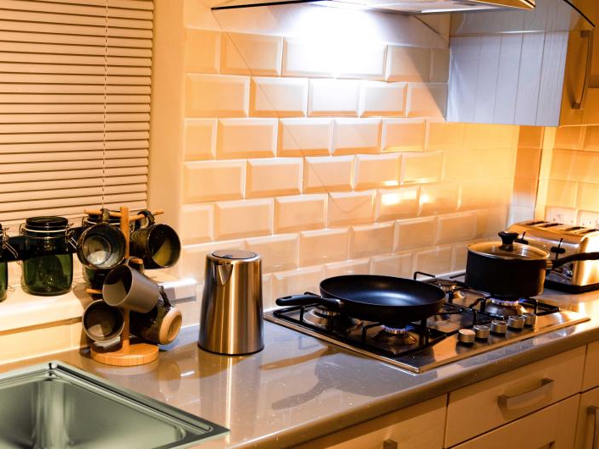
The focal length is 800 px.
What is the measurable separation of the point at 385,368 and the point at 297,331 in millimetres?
335

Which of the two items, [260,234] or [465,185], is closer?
[260,234]

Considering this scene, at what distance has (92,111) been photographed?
75.0 inches

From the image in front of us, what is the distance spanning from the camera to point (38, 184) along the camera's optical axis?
1.84m

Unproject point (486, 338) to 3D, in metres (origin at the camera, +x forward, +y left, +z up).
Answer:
(2.14, -0.50, -0.30)

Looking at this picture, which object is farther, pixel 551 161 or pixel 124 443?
pixel 551 161

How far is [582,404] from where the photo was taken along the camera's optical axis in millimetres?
2355

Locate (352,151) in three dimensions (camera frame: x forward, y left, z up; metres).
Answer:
(2.49, -0.16, 0.23)

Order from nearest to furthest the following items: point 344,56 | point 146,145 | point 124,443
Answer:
point 124,443, point 146,145, point 344,56

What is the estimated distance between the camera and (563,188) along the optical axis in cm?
311

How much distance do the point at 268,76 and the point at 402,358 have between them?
0.85 m

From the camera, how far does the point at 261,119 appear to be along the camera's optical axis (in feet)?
7.27

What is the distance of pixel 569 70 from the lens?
2.45 m

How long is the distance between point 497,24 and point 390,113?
45 cm

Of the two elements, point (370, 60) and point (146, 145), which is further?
point (370, 60)

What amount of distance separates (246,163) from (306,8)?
47 centimetres

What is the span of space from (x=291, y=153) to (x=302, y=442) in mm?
978

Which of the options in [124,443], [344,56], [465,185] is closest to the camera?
[124,443]

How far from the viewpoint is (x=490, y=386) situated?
6.59 feet

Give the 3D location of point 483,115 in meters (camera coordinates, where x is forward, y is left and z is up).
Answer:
(2.67, -0.61, 0.36)

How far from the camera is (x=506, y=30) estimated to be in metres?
2.56

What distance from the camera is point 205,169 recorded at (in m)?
2.10

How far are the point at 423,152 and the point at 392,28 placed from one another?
1.46 feet
